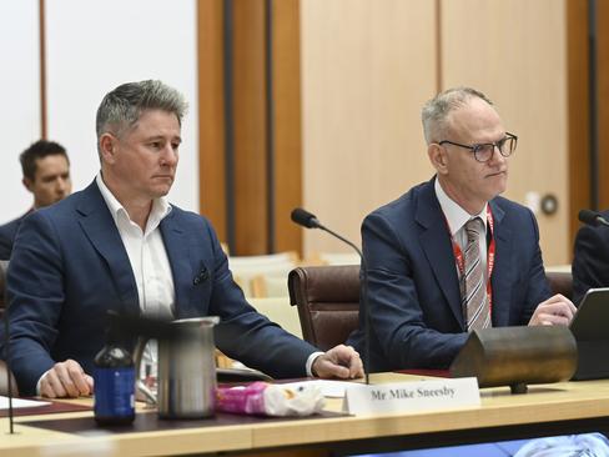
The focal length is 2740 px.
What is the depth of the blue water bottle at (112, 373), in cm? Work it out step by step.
Opposite edges: (113, 332), (113, 426)
Actual size parallel to the image plane: about 16.7 cm
Size in the image = 426 - 332 = 94 px
Depth = focal length * actual size / size in the image = 2740 * 16.7 / 94 = 486.8 cm
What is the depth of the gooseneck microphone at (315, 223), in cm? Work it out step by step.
Opposite edges: (290, 212), (369, 380)
Actual size parallel to the image plane: about 41.0 cm
Size in the image = sqrt((369 - 290)^2 + (380 - 212)^2) = 186 px
Depth = focal length * actual size / size in the image = 2740 * 41.0 / 186 = 604.0 cm
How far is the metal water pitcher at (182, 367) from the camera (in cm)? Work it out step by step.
Opposite edges: (187, 318), (185, 419)
Actual size parallel to the image plane: about 18.5 cm
Size in the image = sqrt((187 - 185)^2 + (419 - 318)^2) = 101 px
Depth = focal length * actual size / size in the image = 2740 * 18.5 / 101 = 501.9 cm
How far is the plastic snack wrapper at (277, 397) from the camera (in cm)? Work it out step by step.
Opposite edges: (216, 399), (324, 400)
Actual size parallel to the image plane: about 20.2 cm
Size in the image = sqrt((324 - 216)^2 + (400 - 399)^2) = 108 px
Depth = focal length * actual size / size in the image = 2740 * 20.2 / 108 = 512.5 cm
